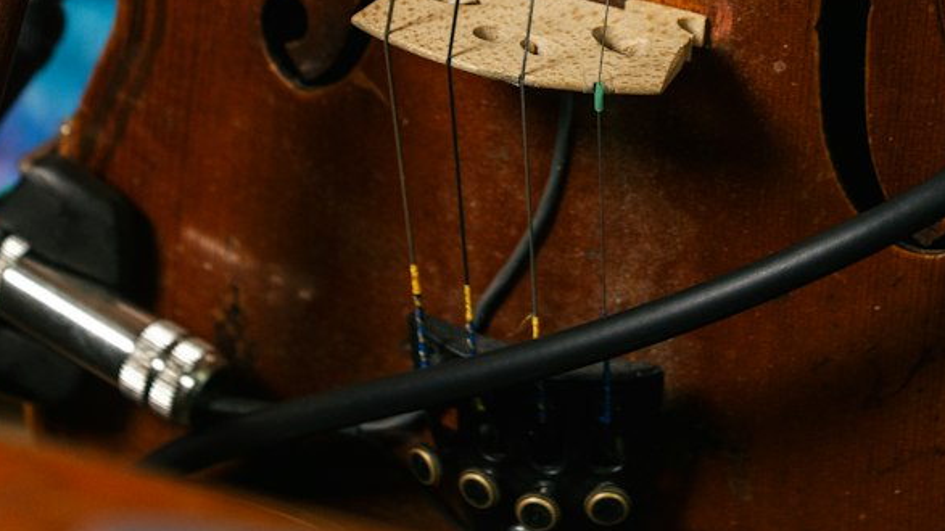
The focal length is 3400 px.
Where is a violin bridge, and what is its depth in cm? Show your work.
Position in the image: (532, 28)
Edge pixels: (369, 4), (704, 42)
Apparent span = sqrt((704 - 369)^2 + (42 - 4)^2) = 337 px
True span: about 4.1 cm
Depth = focal length * true span / apparent span = 3400 * 4.1 / 337 = 41.4 cm
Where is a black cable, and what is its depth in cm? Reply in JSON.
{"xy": [730, 287], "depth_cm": 39.1}
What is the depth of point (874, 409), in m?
0.412
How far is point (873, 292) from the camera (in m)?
0.411
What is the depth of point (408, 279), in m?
0.434
